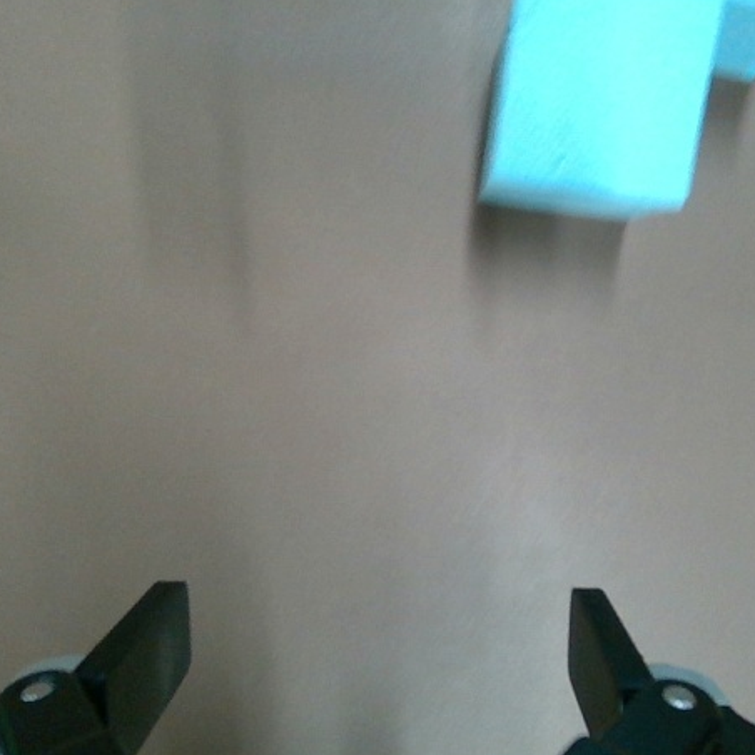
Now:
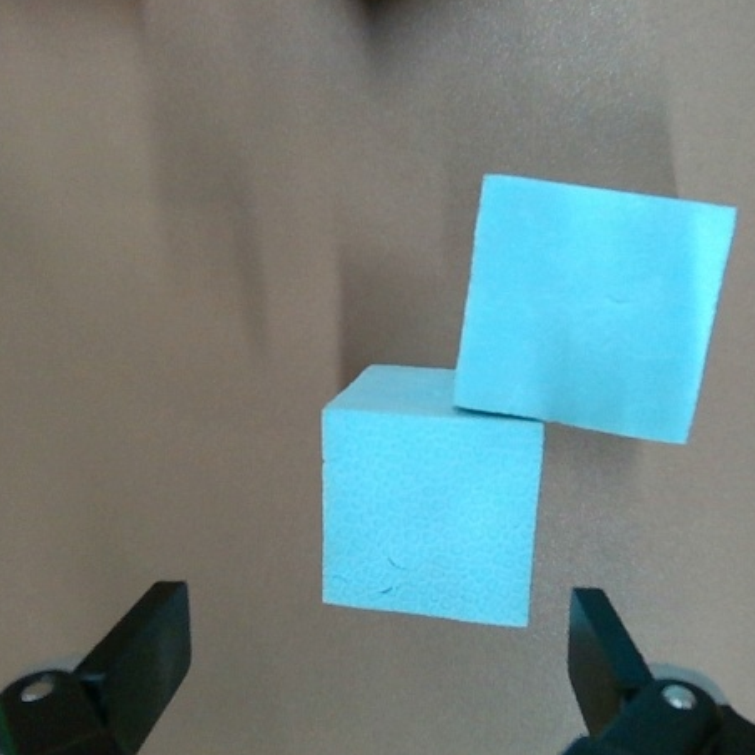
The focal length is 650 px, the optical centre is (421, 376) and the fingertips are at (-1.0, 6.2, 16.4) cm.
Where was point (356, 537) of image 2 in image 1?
[536, 101]
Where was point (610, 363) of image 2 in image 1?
out of view
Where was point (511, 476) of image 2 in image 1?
[689, 45]
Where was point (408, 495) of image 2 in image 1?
[590, 60]
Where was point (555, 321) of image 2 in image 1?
out of view
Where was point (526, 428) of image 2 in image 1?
out of view
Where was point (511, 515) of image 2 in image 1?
[685, 84]
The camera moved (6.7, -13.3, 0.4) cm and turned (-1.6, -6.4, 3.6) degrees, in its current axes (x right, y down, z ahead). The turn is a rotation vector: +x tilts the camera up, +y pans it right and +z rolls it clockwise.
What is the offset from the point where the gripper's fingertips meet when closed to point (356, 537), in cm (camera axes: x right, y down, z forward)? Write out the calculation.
In image 1: (536, 101)
Lens distortion: small
With the camera's turn undone = (536, 101) rotated by (1.6, 6.4, -3.6) degrees = (596, 63)
Disparity in y = 63 - 537 = -474 px
Pixels from centre = 63 - 376 = -313 px
Depth = (focal length * move down - pixels from centre * move ahead) / disparity = (650 * (-13.3) - (-313) * 0.4) / (-474) = (-8645 - (-125.2)) / (-474) = -8519.8 / (-474) = 18.0 cm
Right of the camera = (x - centre x) * depth / focal length = (356 - 421) * 18.0 / 650 = -1.8 cm
Down from the camera = (y - centre y) * depth / focal length = (537 - 376) * 18.0 / 650 = 4.5 cm
From the fingertips = (right, down, depth) - fingertips = (-1.8, 4.5, 18.0) - (-1.0, 6.2, 16.4) = (-0.8, -1.7, 1.6) cm
Between the fingers? no
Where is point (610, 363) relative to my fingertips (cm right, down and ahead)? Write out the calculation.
In image 1: out of view, so can't triangulate
Depth by eye: about 16.2 cm
Right of the camera = (x - centre x) * depth / focal length = (610 - 421) * 16.2 / 650 = 4.7 cm
Down from the camera = (y - centre y) * depth / focal length = (363 - 376) * 16.2 / 650 = -0.3 cm
From the fingertips = (right, down, depth) - fingertips = (4.7, -0.3, 16.2) - (-1.0, 6.2, 16.4) = (5.7, -6.5, -0.2) cm
Between the fingers? no
